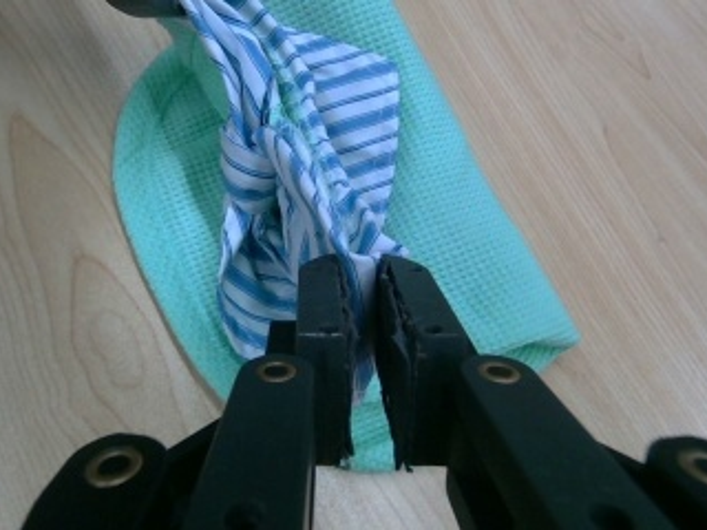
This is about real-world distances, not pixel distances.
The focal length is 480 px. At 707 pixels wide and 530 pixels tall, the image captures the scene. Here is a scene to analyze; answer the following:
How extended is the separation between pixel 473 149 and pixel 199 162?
0.112 m

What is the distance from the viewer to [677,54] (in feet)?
0.880

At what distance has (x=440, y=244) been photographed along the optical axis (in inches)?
6.29

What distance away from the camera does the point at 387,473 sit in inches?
5.76

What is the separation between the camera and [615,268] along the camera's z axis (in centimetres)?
20.1

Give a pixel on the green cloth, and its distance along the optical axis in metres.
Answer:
(471, 241), 0.162 metres

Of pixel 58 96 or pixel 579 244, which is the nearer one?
pixel 58 96

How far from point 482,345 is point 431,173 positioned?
0.059 meters

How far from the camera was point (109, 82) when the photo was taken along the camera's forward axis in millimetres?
167

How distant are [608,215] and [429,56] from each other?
0.341 ft

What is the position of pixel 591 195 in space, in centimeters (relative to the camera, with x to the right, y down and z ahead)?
(10.1, -3.0, 21.3)

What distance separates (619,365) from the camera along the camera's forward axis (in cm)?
18.5

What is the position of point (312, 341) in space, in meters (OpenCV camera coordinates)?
(-0.006, 0.011, 0.071)

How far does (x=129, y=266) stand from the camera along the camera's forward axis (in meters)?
0.146

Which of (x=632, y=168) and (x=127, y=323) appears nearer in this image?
(x=127, y=323)

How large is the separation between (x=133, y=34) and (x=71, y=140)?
2.05 inches

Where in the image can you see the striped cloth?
(305,155)

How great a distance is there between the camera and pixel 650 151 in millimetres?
234

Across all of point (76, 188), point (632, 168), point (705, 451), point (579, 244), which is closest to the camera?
point (705, 451)
